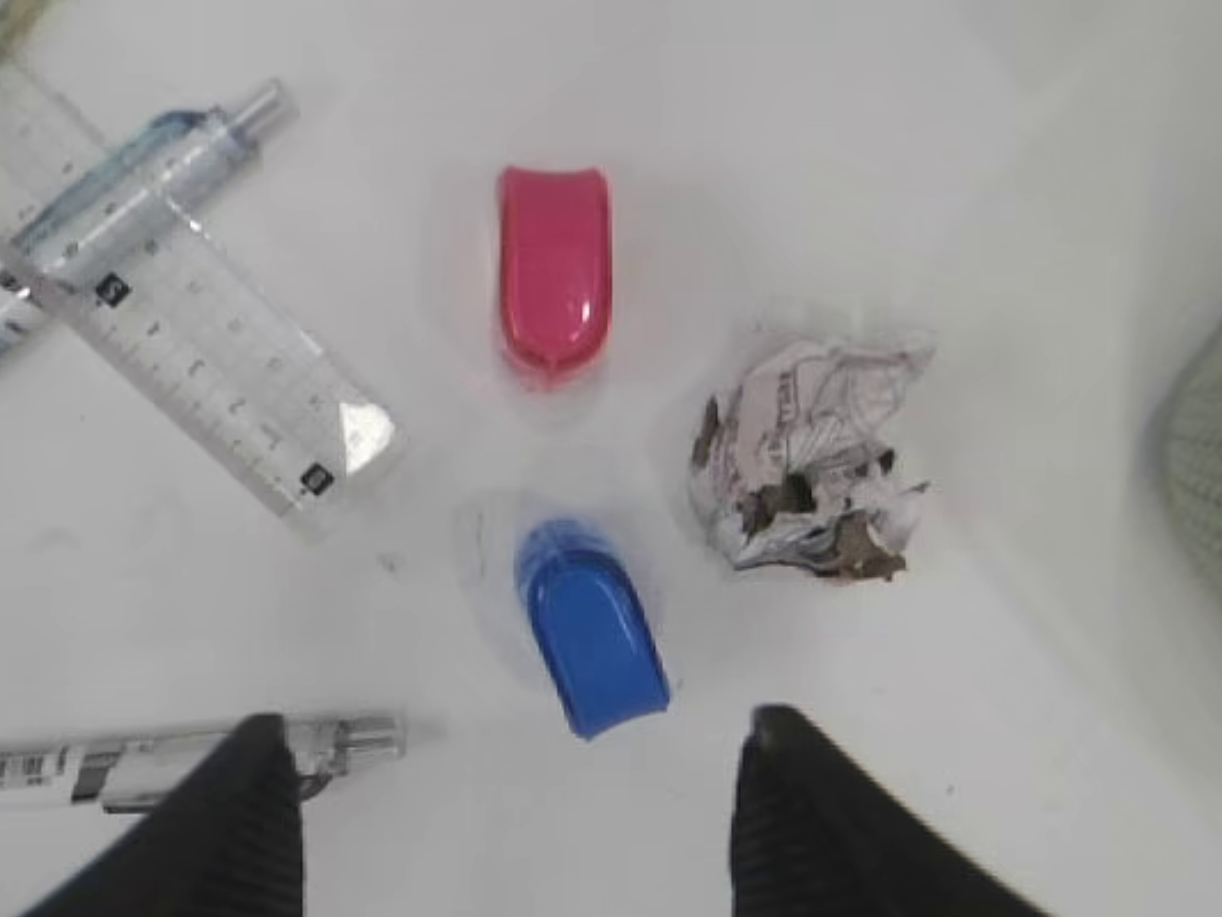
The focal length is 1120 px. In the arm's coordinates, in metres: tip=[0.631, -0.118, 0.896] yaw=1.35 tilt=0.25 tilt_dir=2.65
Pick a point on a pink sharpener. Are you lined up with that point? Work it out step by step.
Pink sharpener: at (551, 267)
Spot straight below the gripper: (469, 539)
Gap right in the picture: about 0.012 m
Gap up in the picture: about 0.052 m
Picture right, in the arm's axes = (cos(yaw), sin(yaw)) = (cos(1.35), sin(1.35)) = (0.219, 0.976)
Picture up, in the arm's axes = (-sin(yaw), cos(yaw)) = (-0.976, 0.219)
Move = gap right * picture right + gap up * picture up = 0.012 * (0.219, 0.976) + 0.052 * (-0.976, 0.219) = (-0.048, 0.023) m
New position = tip + move = (0.631, -0.118) + (-0.048, 0.023) = (0.583, -0.095) m
Length of the move = sqrt((-0.048)^2 + 0.023^2) = 0.053 m
Lined up (within 0.02 m)? 0.053 >= 0.02, so no
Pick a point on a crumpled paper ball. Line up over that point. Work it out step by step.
Crumpled paper ball: at (808, 452)
Spot straight below the gripper: (469, 539)
Gap right in the picture: about 0.057 m
Gap up in the picture: about 0.021 m
Picture right, in the arm's axes = (cos(yaw), sin(yaw)) = (cos(1.35), sin(1.35)) = (0.219, 0.976)
Picture up, in the arm's axes = (-sin(yaw), cos(yaw)) = (-0.976, 0.219)
Move = gap right * picture right + gap up * picture up = 0.057 * (0.219, 0.976) + 0.021 * (-0.976, 0.219) = (-0.008, 0.060) m
New position = tip + move = (0.631, -0.118) + (-0.008, 0.060) = (0.623, -0.058) m
Length of the move = sqrt((-0.008)^2 + 0.060^2) = 0.061 m
Lined up to begin with (within 0.02 m)? 0.061 >= 0.02, so no
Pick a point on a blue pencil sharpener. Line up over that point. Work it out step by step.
Blue pencil sharpener: at (590, 629)
Spot straight below the gripper: (469, 539)
Gap right in the picture: about 0.018 m
Gap up in the picture: about -0.008 m
Picture right, in the arm's axes = (cos(yaw), sin(yaw)) = (cos(1.35), sin(1.35)) = (0.219, 0.976)
Picture up, in the arm's axes = (-sin(yaw), cos(yaw)) = (-0.976, 0.219)
Move = gap right * picture right + gap up * picture up = 0.018 * (0.219, 0.976) + (-0.008) * (-0.976, 0.219) = (0.012, 0.016) m
New position = tip + move = (0.631, -0.118) + (0.012, 0.016) = (0.643, -0.102) m
Length of the move = sqrt(0.012^2 + 0.016^2) = 0.02000 m
Lined up to begin with (within 0.02 m)? 0.02000 >= 0.02, so no
